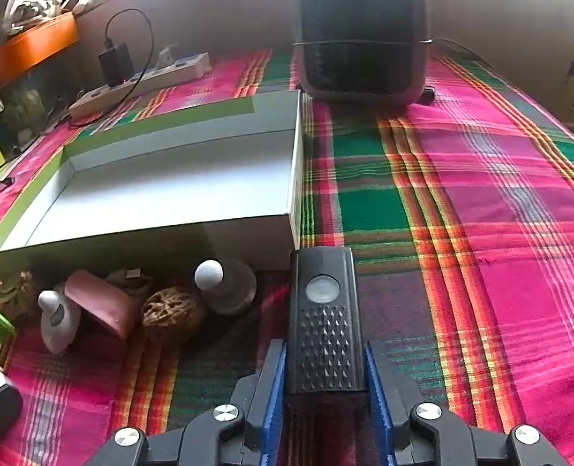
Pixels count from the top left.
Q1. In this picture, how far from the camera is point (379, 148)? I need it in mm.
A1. 229 mm

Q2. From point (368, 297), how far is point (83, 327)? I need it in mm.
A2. 153 mm

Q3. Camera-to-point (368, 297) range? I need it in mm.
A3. 142 mm

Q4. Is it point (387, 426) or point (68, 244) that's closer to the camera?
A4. point (387, 426)

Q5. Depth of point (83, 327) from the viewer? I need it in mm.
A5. 154 mm

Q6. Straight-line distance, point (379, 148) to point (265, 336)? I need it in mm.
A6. 160 mm

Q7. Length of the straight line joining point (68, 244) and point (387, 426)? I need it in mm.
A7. 171 mm

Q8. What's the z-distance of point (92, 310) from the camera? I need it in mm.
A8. 134 mm

